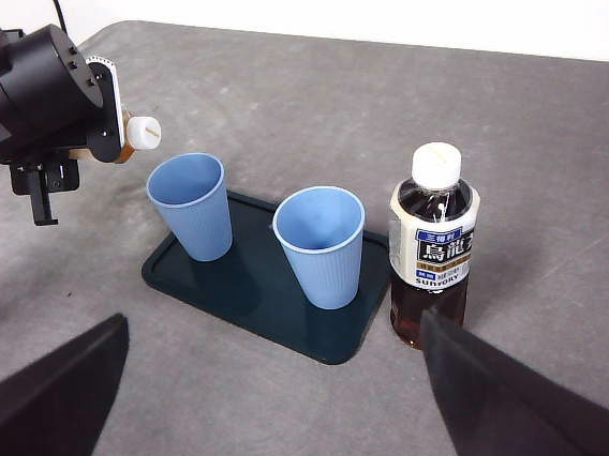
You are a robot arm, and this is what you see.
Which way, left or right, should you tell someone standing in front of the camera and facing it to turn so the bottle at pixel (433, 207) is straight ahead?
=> left
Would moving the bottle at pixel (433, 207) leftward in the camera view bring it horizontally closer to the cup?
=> yes
